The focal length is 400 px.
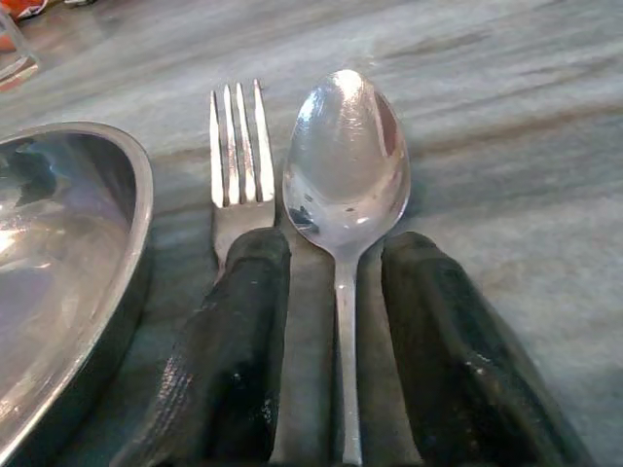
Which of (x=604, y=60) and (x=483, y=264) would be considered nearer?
(x=483, y=264)

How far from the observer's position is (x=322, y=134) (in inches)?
5.15

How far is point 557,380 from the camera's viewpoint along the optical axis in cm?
7.4

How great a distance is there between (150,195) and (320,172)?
0.053 meters

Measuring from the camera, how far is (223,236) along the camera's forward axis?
0.114 metres

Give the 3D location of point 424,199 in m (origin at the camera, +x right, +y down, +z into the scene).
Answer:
(0.033, -0.008, 0.114)

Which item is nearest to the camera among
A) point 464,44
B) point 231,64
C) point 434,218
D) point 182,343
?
point 182,343

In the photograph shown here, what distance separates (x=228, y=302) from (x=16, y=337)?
9.2 centimetres

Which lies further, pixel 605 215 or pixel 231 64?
pixel 231 64

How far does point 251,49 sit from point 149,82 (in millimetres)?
65

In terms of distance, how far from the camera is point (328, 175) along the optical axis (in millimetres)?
128

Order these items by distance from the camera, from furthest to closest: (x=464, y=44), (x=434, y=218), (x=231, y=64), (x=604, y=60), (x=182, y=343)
(x=231, y=64) → (x=464, y=44) → (x=604, y=60) → (x=434, y=218) → (x=182, y=343)

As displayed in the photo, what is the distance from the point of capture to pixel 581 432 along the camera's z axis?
0.068 m

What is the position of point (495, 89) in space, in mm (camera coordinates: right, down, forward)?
(67, -49, 140)

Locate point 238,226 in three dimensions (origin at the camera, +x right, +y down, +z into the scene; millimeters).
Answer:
(-21, 0, 115)

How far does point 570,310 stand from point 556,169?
4.6cm

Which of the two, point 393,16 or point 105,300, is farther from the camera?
point 393,16

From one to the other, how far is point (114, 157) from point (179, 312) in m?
0.057

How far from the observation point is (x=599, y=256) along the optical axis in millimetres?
91

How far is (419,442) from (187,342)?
4.5cm

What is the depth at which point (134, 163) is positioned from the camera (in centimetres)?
11.8

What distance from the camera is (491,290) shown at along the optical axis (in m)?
0.088

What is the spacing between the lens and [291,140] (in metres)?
0.137
